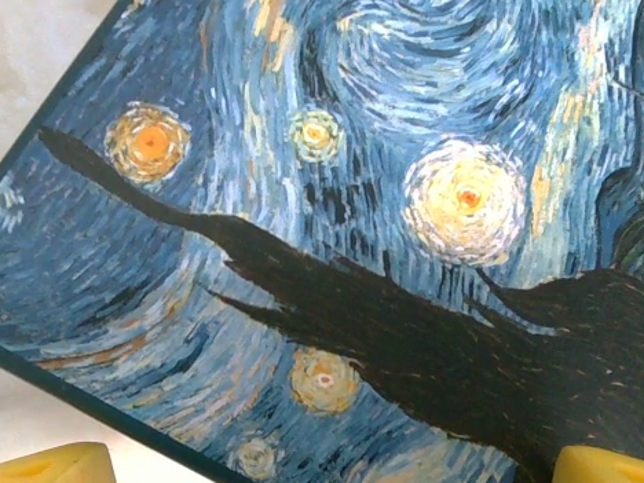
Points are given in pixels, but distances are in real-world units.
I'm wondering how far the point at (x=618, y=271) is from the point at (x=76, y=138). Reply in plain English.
Straight-line distance, the point at (x=76, y=138) to the point at (x=618, y=271): 3.9 in.
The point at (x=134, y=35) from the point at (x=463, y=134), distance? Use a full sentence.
Measured point to point, the point at (x=134, y=35) and the point at (x=463, y=134) are 2.4 in apart.
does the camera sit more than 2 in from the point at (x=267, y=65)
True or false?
True.
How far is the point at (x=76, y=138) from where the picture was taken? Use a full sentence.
From where the picture was taken, the point at (x=76, y=138) is about 3.6 in away.
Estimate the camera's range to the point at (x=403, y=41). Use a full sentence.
The point at (x=403, y=41) appears at a camera distance of 4.0 in.
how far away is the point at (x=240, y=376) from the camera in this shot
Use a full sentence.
The image puts the point at (x=240, y=376) at a depth of 3.4 in.
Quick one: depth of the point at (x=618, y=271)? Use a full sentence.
The distance between the lens and the point at (x=618, y=271) is 4.0 in.
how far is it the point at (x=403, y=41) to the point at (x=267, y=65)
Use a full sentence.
Going straight from the point at (x=403, y=41) to the point at (x=267, y=65) covers 1.0 in.
